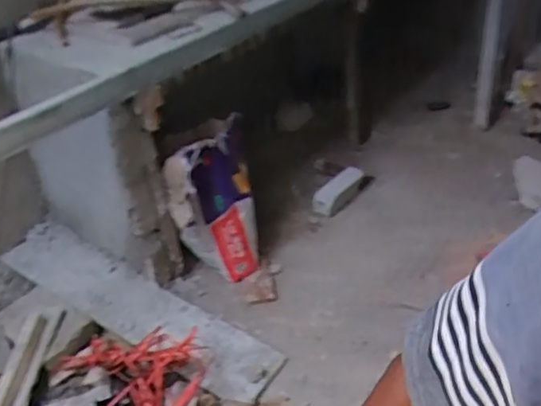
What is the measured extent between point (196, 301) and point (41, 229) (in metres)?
0.60

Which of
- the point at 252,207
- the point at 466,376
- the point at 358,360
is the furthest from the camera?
the point at 252,207

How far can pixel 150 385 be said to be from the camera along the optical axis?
162.6 cm

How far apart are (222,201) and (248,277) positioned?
29.9 centimetres

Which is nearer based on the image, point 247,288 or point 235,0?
point 235,0

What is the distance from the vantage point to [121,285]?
1.86 metres

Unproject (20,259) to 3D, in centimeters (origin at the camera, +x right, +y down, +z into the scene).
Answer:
(-82.1, 18.7, 193.0)

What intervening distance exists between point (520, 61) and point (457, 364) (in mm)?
2435

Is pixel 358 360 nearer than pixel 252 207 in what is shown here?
Yes

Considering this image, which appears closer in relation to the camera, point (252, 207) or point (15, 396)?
point (15, 396)

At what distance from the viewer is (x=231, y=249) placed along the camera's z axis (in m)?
1.94

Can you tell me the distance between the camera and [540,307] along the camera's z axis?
0.901 feet

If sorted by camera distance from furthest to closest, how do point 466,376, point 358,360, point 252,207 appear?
1. point 252,207
2. point 358,360
3. point 466,376

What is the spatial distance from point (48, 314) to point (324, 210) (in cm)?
105.9

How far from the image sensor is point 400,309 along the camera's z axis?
1.84m

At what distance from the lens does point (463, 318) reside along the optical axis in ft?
1.11

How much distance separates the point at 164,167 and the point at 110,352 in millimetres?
553

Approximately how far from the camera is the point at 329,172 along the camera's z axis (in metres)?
2.32

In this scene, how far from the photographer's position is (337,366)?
66.17 inches

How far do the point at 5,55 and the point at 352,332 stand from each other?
1.27 metres

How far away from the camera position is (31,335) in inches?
67.84

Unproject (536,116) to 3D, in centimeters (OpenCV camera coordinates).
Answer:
(102.4, -33.2, 229.6)

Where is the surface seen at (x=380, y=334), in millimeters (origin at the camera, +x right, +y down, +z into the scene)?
(332, 397, 1790)
